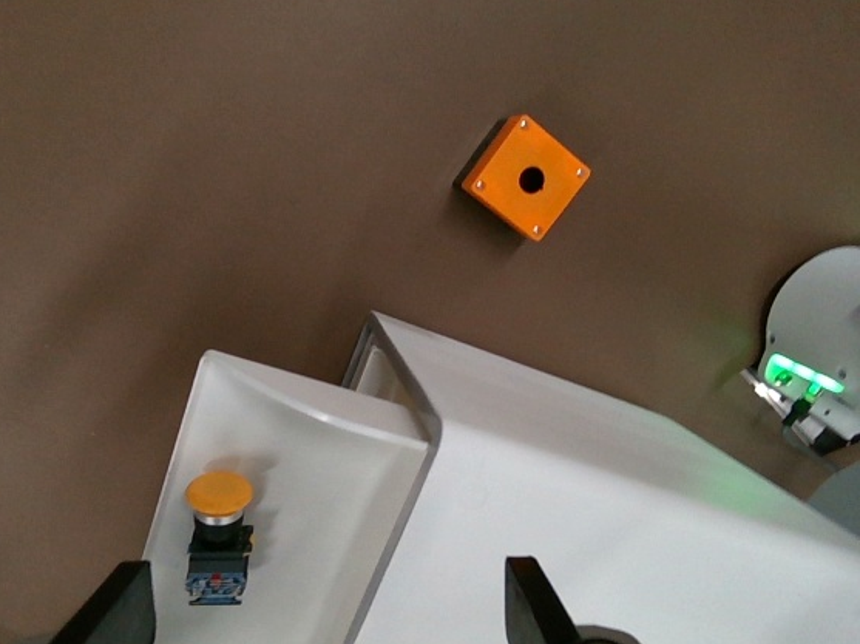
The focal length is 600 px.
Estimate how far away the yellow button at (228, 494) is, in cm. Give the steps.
True size ≈ 3.9 cm
Endpoints: (186, 494), (252, 494)
Apparent size = 252 − 186 = 66 px
Distance = focal length × true size ÷ apparent size = 600 × 3.9 ÷ 66 = 35.5 cm
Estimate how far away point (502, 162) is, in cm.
48.8
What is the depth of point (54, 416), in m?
0.573
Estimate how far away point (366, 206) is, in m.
0.546
